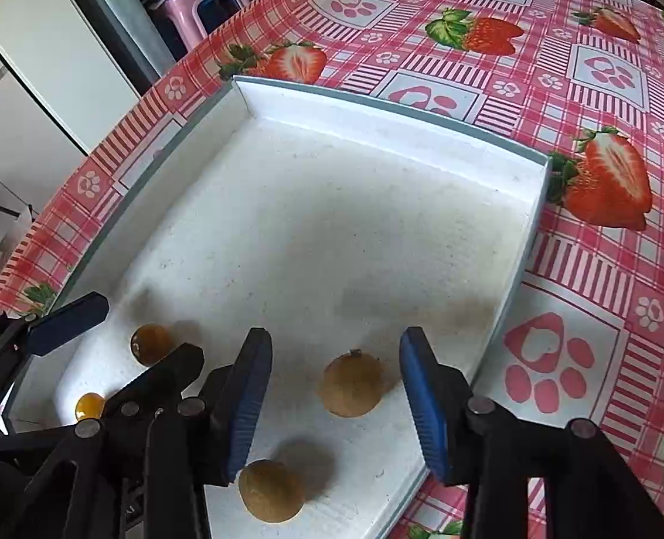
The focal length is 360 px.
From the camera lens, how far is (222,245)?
19.7 cm

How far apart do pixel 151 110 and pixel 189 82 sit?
0.04 m

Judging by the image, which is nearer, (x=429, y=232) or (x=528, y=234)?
(x=528, y=234)

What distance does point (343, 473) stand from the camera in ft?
0.44

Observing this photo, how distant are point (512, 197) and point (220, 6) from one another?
1.35 m

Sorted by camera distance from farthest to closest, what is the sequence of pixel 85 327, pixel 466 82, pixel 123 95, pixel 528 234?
pixel 123 95 → pixel 466 82 → pixel 85 327 → pixel 528 234

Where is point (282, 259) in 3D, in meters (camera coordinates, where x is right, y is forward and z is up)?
(-0.026, 0.184, 0.005)

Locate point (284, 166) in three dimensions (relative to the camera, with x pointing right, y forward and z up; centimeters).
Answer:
(-2.9, 21.2, 6.2)

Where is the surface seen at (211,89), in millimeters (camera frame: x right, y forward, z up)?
(-94, 242, 138)

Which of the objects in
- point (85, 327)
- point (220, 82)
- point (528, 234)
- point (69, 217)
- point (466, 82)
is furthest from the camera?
point (220, 82)

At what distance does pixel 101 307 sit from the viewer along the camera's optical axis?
17.3 cm

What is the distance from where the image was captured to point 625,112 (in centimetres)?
17.6

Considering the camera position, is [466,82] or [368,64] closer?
[466,82]

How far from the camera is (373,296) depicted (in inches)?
6.52

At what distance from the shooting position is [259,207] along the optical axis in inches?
7.98

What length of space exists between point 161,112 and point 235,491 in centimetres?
24.3

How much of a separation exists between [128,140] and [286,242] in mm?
142

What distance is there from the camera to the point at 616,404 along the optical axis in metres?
0.12

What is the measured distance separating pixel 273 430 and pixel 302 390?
0.074ft

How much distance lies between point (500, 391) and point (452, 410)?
0.250 ft

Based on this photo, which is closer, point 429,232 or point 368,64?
point 429,232

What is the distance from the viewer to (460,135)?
0.16 meters

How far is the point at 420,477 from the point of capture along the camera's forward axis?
10.3 centimetres
